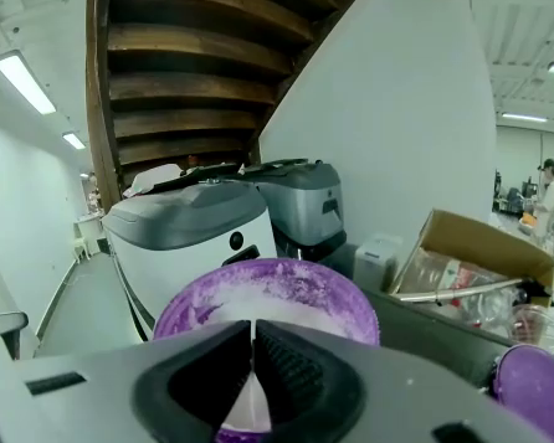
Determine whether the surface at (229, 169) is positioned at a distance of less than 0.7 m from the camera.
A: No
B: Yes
B

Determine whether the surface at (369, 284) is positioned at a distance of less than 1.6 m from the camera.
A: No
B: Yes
B

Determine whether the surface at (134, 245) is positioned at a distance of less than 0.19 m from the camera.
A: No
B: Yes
A

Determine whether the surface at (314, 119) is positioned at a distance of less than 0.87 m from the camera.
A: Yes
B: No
B

